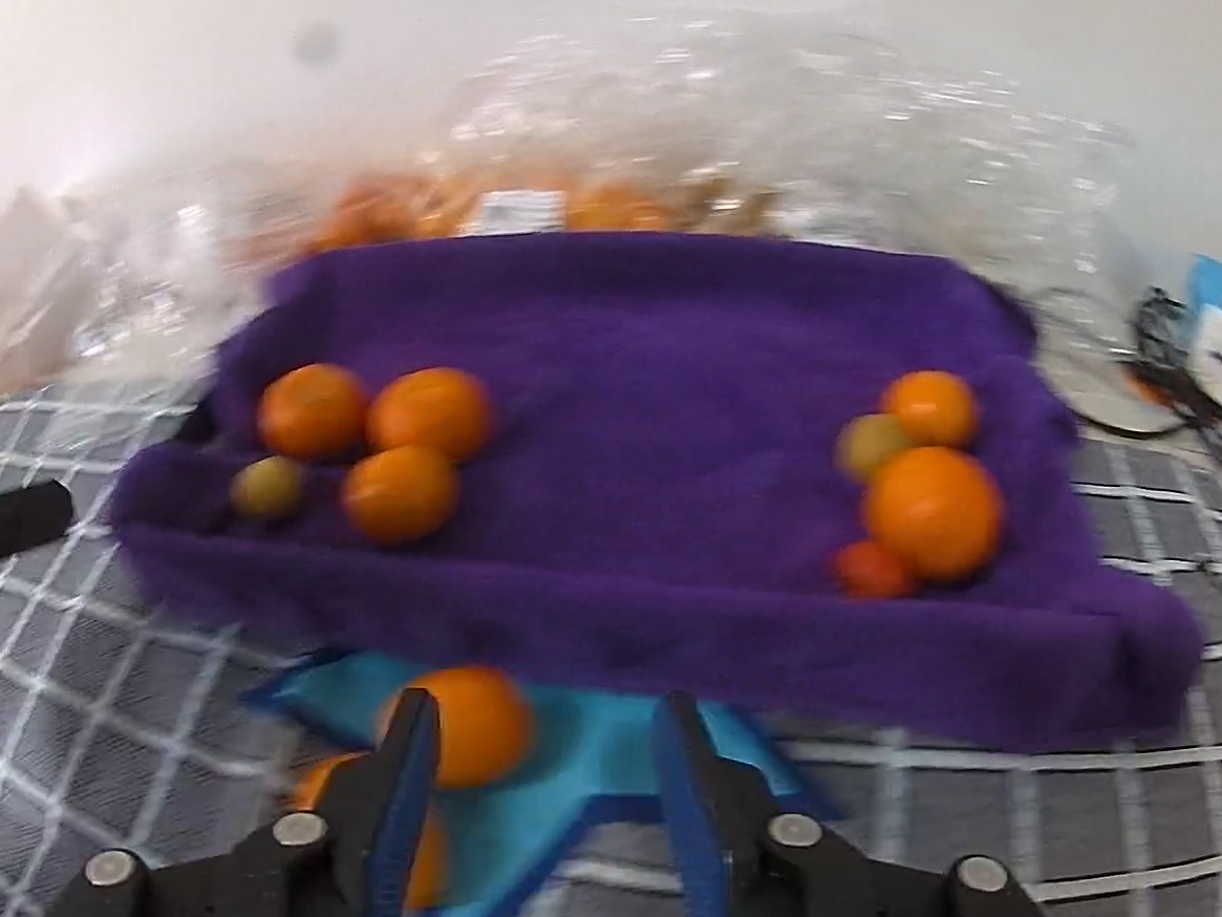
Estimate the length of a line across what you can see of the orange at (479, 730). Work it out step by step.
Physical size ≈ 2.9 cm
Edges: (462, 667), (493, 781)
Size in pixels = √((493 - 462)² + (781 - 667)²) = 118 px
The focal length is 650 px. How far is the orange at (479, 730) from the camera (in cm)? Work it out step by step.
Depth = focal length · physical size / size in pixels = 650 · 2.9 / 118 = 16.0 cm
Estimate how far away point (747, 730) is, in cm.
16.1
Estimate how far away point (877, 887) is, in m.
0.07
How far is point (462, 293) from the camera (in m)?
0.30
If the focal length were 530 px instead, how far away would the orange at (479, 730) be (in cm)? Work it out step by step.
Depth = focal length · physical size / size in pixels = 530 · 2.9 / 118 = 13.0 cm
